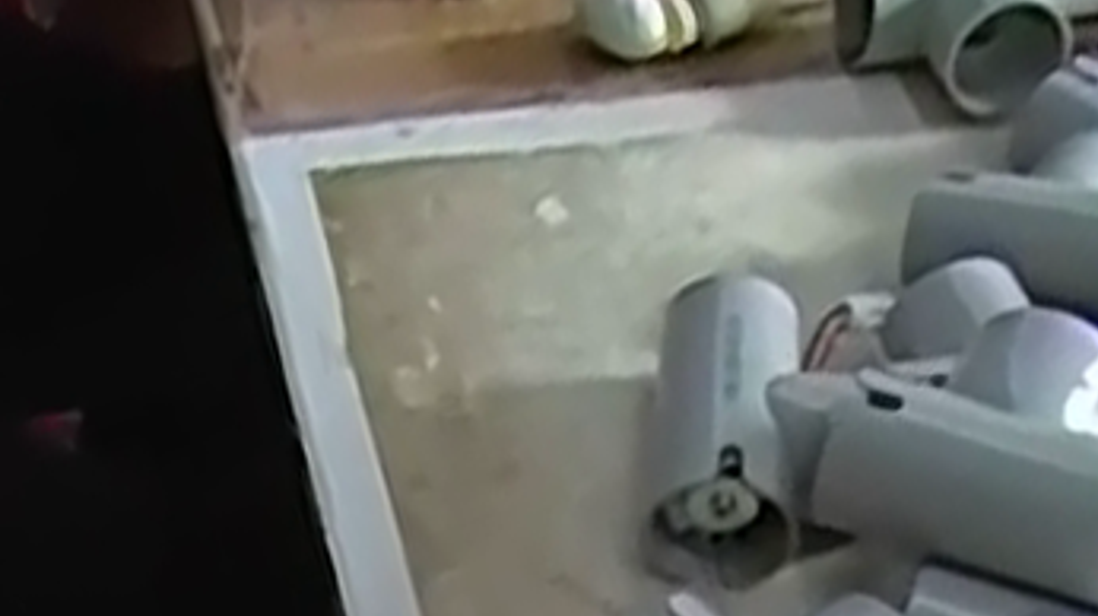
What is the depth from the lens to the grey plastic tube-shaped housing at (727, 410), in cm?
50.4
